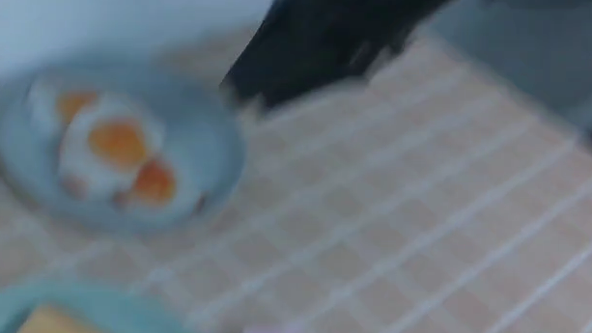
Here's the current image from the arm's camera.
(1) What distance is point 411,17 from the camera at (centimetres)? Tell me briefly.
Solution: Its depth is about 48.4 cm.
(2) Which one is farther, camera-wise: point 407,92 or point 501,268? Tell me briefly.
Solution: Probably point 407,92.
(3) Can you tell how far point 464,215 is from the camera (centimetres)? Tell me briefly.
Solution: The camera is 69.0 cm from point 464,215.
(4) What's the camera's distance to point 504,220 (centimetres)? Tell me briefly.
Solution: Estimated at 69.6 cm.
(5) What's the z-distance of point 318,130 from the camera (centimetres)? Tell me briefly.
Solution: It's roughly 73.3 cm from the lens.
(6) dist point 407,92 to point 411,17 (centimetres)? Tell me briefly.
Solution: They're about 32.5 cm apart.
(7) What depth does the camera see point 496,229 at (centimetres)? Tell me briefly.
Solution: Its depth is about 68.6 cm.
